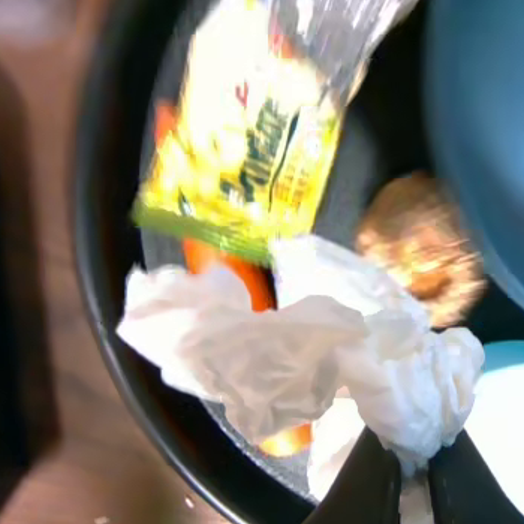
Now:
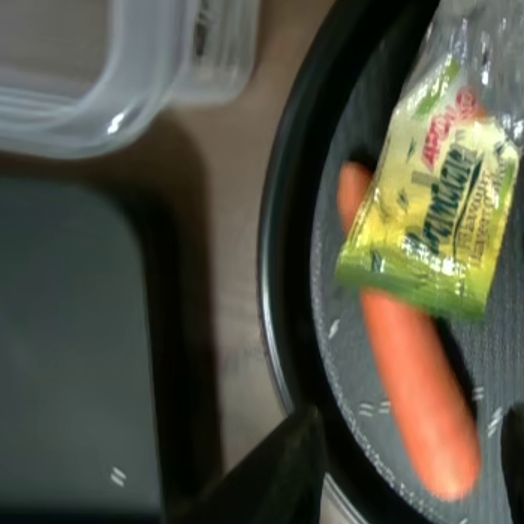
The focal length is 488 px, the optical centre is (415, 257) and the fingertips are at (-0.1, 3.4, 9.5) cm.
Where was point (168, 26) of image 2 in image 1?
out of view
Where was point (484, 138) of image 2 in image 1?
[300, 81]
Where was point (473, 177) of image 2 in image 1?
[292, 124]
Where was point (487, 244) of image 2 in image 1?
[309, 193]
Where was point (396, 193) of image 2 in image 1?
[206, 137]
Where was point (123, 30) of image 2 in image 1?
out of view
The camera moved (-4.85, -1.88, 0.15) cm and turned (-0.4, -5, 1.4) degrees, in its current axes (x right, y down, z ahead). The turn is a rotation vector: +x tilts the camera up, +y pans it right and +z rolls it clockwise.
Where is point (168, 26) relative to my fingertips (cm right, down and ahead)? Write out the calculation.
Same point in image 1: out of view, so can't triangulate
Depth by eye ≈ 9.4 cm
Right of the camera = (x − centre x) × depth ÷ focal length = (168 − 415) × 9.4 ÷ 488 = -4.8 cm
Down from the camera = (y − centre y) × depth ÷ focal length = (26 − 257) × 9.4 ÷ 488 = -4.4 cm
Offset = (right, down, depth) − fingertips = (-4.8, -4.4, 9.4) − (-0.1, 3.4, 9.5) = (-4.7, -7.8, -0.1) cm
Between the fingers? no
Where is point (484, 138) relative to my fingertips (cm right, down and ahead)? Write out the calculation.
Same point in image 1: (300, 81)
Lens distortion: small
With the camera's turn undone = (300, 81) rotated by (0.4, 5, -1.4) degrees = (340, 82)
Parallax in x = 340 − 484 = -144 px
Pixels from centre = 340 − 415 = -75 px
Depth = (focal length × move right − pixels from centre × move ahead) ÷ parallax = (488 × (-4.85) − (-75) × 0.15) ÷ (-144) = (-2366.8 − (-11.25)) ÷ (-144) = -2355.55 ÷ (-144) = 16.4 cm
Right of the camera = (x − centre x) × depth ÷ focal length = (484 − 415) × 16.4 ÷ 488 = 2.3 cm
Down from the camera = (y − centre y) × depth ÷ focal length = (138 − 257) × 16.4 ÷ 488 = -4.0 cm
Offset = (right, down, depth) − fingertips = (2.3, -4.0, 16.4) − (-0.1, 3.4, 9.5) = (2.4, -7.4, 6.9) cm
Between the fingers? no
